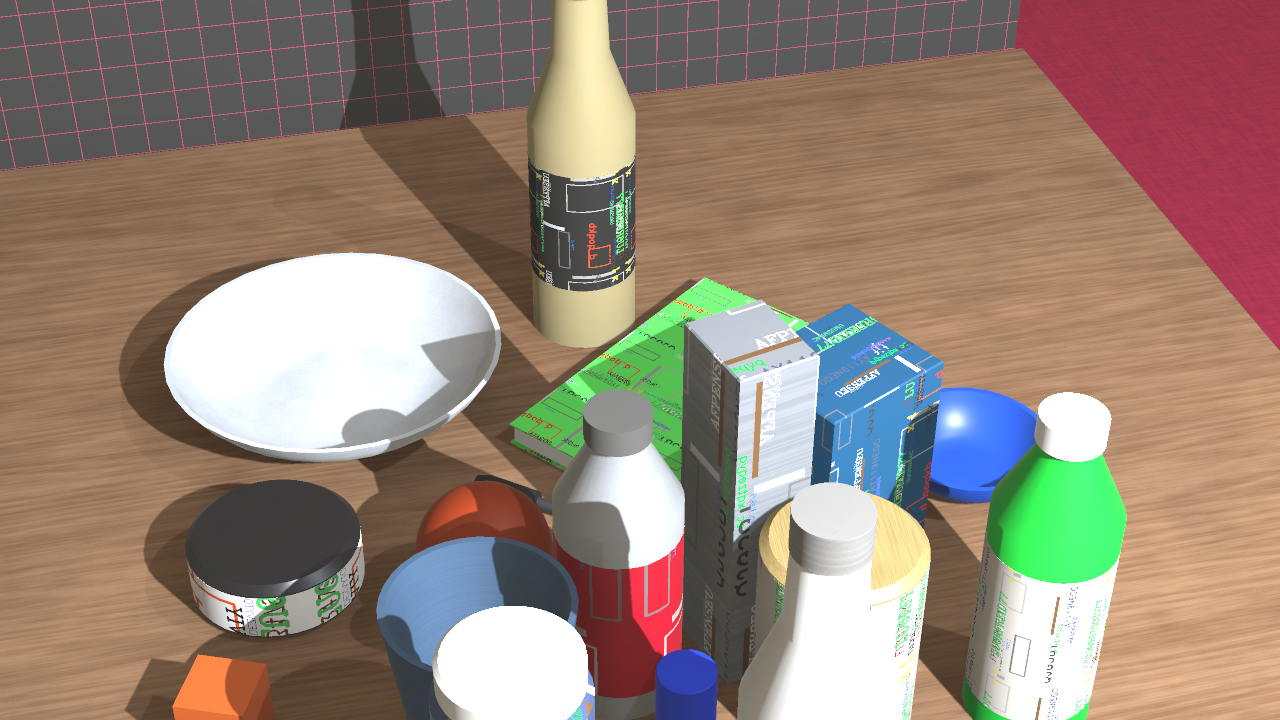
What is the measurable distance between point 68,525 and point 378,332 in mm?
215

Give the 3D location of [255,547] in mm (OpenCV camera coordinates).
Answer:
(-186, 91, 953)

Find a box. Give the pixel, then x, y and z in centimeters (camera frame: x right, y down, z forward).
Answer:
(739, 465), at (4.3, 4.5, 84.8)

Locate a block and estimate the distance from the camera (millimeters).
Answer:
(225,691), 881 millimeters

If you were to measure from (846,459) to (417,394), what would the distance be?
295 mm

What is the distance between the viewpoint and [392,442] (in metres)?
1.016

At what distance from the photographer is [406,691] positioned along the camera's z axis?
83.1cm

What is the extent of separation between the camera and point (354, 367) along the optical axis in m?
1.119

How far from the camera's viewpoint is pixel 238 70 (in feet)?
4.380

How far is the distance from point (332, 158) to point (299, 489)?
1.245 feet

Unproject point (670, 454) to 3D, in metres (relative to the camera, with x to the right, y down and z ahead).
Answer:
(0.016, 0.050, 1.044)

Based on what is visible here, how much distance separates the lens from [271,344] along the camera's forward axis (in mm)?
1128

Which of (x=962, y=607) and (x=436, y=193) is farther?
(x=436, y=193)

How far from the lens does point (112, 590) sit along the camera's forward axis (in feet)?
3.212

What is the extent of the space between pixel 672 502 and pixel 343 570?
0.188m

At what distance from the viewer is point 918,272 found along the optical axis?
1204mm

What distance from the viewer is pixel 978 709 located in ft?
2.969

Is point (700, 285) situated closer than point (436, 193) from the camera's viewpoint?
Yes

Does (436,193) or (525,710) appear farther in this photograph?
(436,193)
